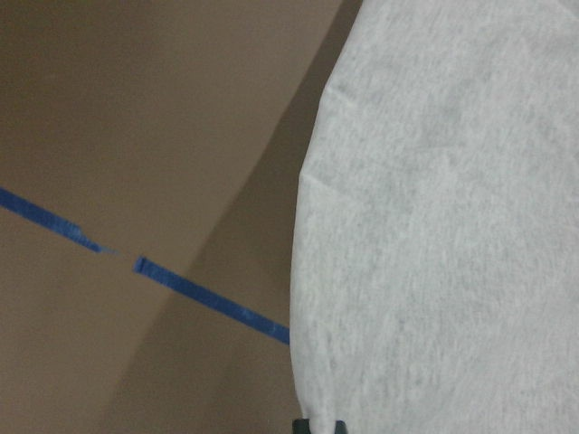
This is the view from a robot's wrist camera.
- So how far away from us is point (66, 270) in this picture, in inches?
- roughly 9.8 inches
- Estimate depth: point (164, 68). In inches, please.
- roughly 10.1 inches
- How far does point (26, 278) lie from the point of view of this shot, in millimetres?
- roughly 247 millimetres
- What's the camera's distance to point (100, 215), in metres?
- roughly 0.256 metres
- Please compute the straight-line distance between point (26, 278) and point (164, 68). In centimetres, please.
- roughly 14.9 centimetres
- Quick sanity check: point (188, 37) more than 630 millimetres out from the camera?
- nope
